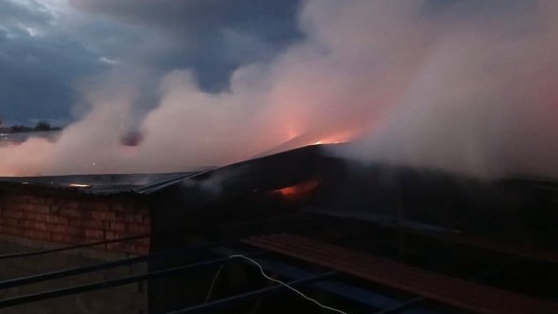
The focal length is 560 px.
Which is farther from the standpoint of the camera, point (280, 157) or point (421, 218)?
point (421, 218)

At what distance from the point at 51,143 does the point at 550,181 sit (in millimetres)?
7038

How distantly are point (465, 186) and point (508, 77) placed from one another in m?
1.24

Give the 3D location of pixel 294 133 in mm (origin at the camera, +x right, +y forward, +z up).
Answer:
(213, 7698, 318)

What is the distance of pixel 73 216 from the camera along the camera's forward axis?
470cm

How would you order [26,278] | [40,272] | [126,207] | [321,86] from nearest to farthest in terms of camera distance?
[26,278], [126,207], [40,272], [321,86]

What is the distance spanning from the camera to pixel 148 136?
312 inches

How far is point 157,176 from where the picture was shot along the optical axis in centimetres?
533

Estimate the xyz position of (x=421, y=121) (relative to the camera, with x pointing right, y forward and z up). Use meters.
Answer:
(1.42, 5.57, 0.36)

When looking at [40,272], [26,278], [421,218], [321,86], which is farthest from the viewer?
[321,86]

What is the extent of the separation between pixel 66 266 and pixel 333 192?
2.57 meters

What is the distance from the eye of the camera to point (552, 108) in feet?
18.0

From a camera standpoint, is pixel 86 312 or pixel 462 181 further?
pixel 462 181

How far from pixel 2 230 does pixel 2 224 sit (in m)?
0.07

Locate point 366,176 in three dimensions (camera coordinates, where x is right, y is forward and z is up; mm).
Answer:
(886, 5666, -194)

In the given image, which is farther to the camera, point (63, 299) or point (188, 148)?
point (188, 148)

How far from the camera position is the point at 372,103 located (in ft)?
23.0

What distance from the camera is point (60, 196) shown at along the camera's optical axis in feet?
15.4

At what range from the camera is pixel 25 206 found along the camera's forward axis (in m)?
5.13

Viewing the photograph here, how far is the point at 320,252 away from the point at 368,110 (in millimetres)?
3348

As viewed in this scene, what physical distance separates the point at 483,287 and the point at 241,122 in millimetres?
5134

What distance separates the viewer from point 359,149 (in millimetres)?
5325

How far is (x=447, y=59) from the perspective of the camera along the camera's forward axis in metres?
6.19
